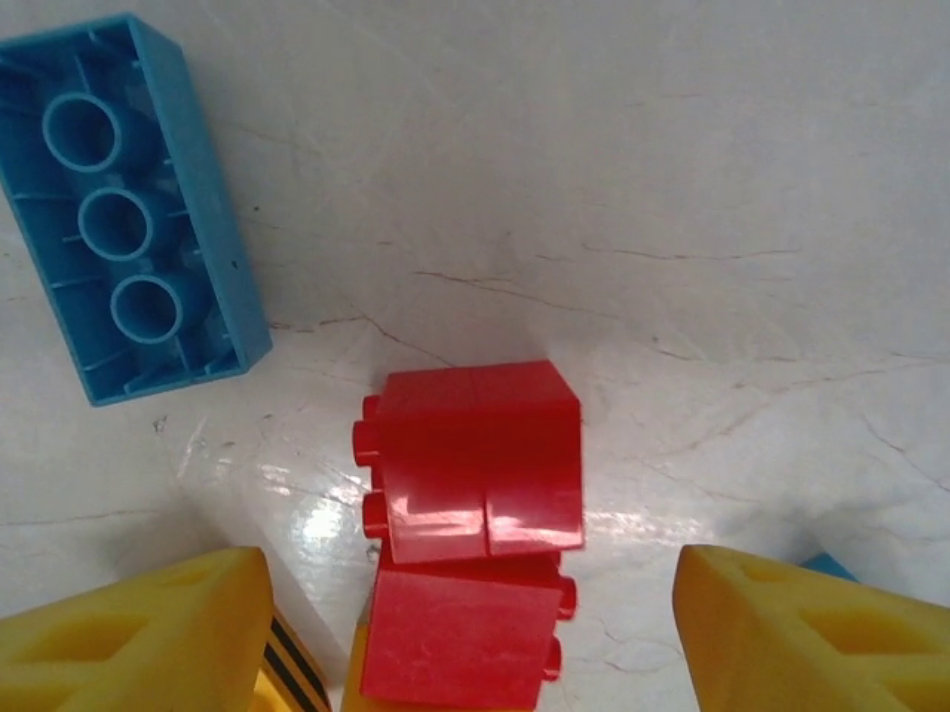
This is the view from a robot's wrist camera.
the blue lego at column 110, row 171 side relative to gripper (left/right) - left
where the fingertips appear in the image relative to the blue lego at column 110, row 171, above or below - below
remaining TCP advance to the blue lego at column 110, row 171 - 39 millimeters
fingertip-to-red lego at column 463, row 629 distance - 33 millimeters
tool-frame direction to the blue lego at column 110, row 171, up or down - up
